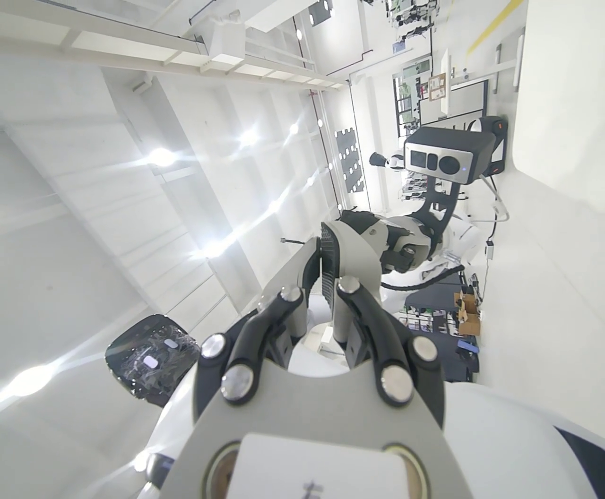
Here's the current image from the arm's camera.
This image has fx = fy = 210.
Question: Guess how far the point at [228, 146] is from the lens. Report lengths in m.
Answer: 4.3 m

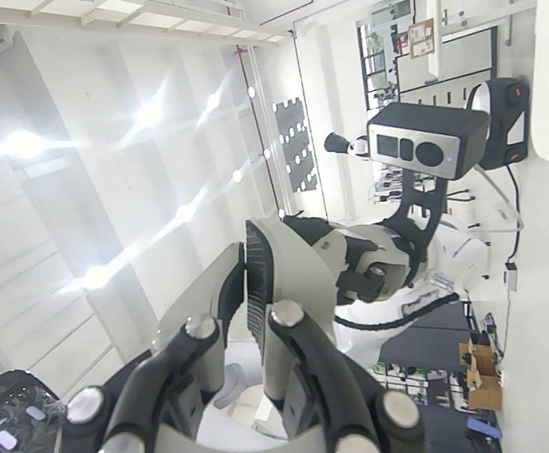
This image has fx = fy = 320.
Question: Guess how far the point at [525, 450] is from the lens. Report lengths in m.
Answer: 3.1 m

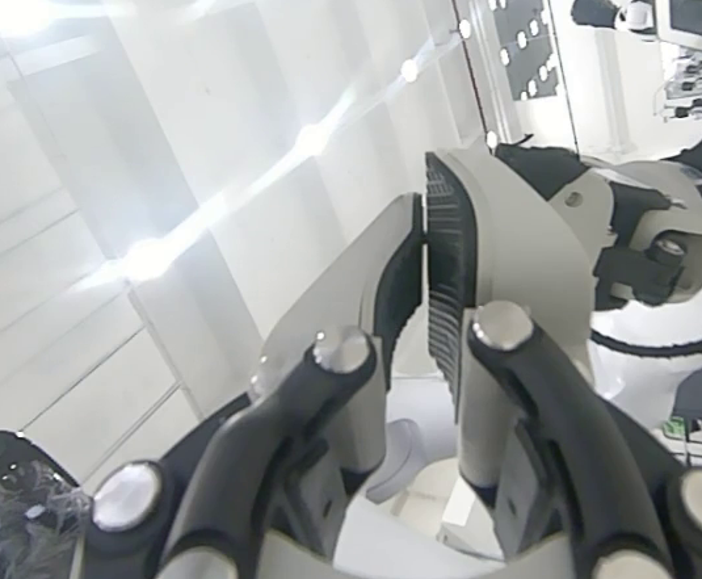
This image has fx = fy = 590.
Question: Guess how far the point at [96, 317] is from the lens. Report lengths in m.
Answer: 5.1 m

